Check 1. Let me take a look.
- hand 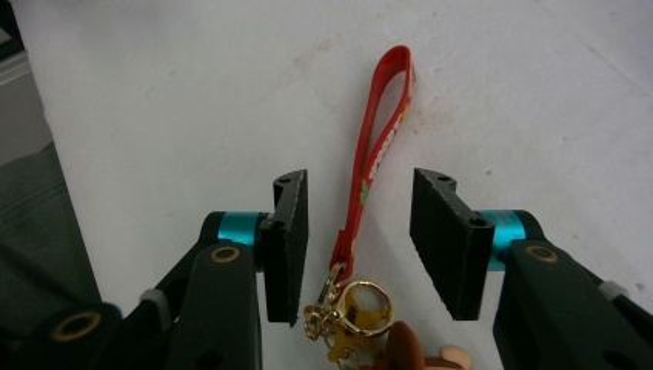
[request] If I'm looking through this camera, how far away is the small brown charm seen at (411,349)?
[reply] 10.7 centimeters
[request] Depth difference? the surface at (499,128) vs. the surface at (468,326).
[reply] 2.5 centimeters
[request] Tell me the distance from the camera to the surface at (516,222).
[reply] 7.8 centimeters
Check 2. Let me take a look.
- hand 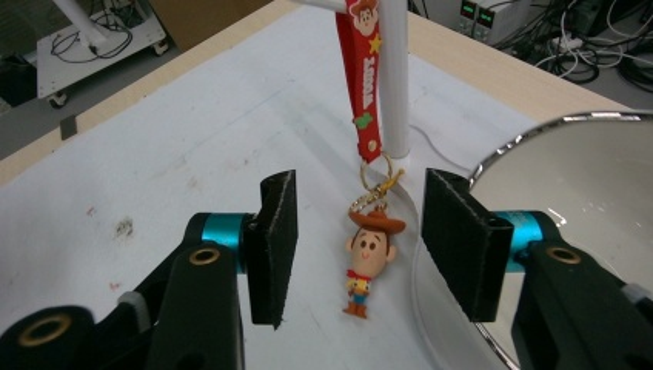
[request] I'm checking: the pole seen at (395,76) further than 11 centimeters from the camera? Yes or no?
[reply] yes
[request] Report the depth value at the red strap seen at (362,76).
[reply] 18.9 centimeters
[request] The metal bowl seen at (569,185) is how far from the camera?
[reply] 18.0 centimeters
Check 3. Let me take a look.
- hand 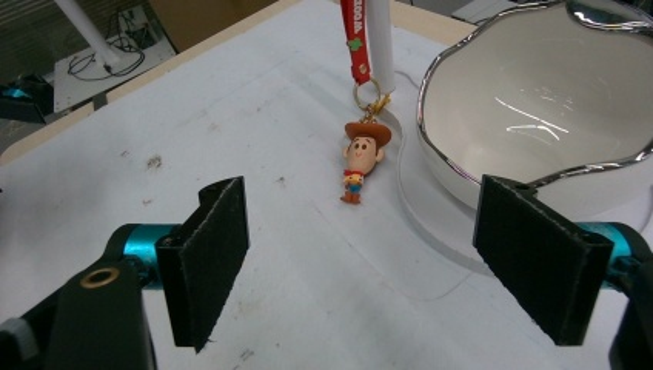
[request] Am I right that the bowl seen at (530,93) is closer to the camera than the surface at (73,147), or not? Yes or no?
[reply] yes
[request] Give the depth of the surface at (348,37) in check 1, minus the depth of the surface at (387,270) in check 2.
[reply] -5.6 centimeters
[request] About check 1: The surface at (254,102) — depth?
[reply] 17.5 centimeters
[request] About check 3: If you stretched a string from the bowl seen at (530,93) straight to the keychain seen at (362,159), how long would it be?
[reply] 12.9 centimeters
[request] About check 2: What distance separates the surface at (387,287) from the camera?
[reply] 22.9 centimeters
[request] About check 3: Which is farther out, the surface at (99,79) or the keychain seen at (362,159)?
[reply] the surface at (99,79)
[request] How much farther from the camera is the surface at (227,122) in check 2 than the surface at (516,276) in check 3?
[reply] 27.3 centimeters
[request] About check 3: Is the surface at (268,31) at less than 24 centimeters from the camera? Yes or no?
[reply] no
